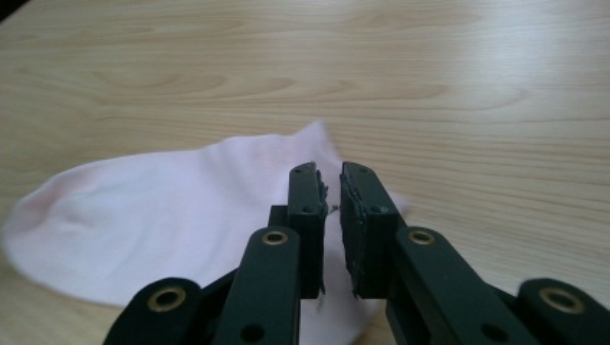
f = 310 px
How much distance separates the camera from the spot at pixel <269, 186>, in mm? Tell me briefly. Maybe 143 mm.
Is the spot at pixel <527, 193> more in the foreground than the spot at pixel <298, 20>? yes
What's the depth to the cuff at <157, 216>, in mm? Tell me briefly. Around 156 mm.
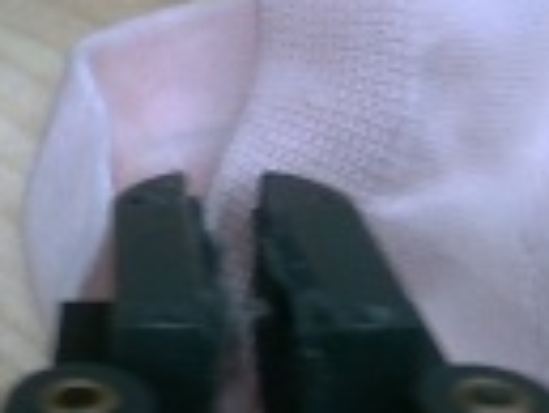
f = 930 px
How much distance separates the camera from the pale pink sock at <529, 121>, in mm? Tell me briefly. Maybe 98 mm.
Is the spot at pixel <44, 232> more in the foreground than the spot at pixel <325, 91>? no
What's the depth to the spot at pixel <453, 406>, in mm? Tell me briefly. Around 70 mm.
